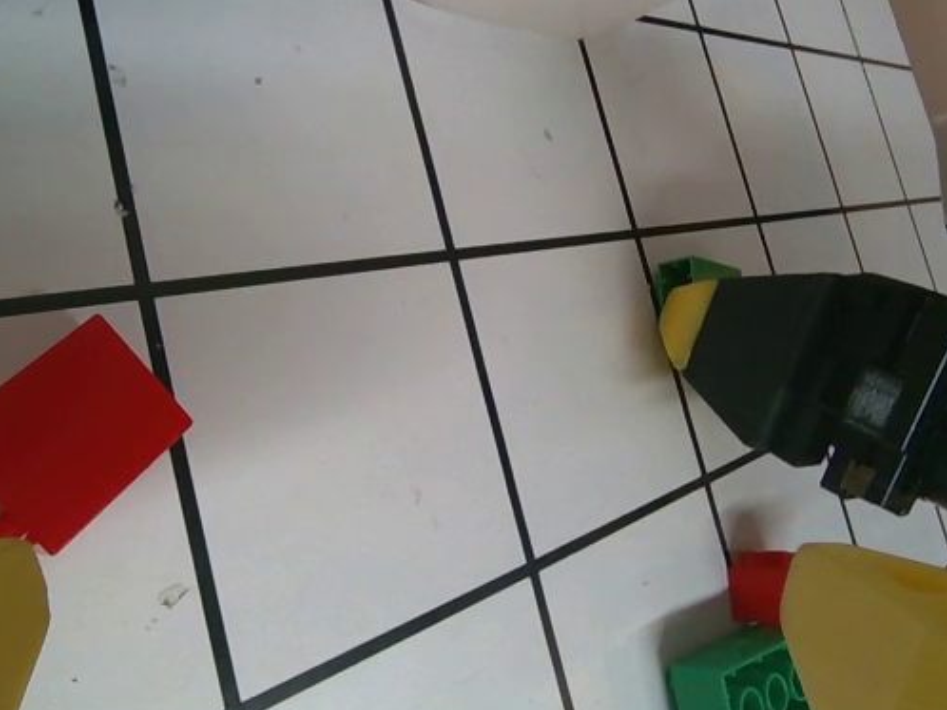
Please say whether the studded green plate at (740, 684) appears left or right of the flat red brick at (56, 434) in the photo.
right
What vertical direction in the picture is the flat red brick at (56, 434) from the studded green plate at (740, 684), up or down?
up
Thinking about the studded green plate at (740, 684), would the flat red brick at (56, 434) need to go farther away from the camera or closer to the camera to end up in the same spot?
farther
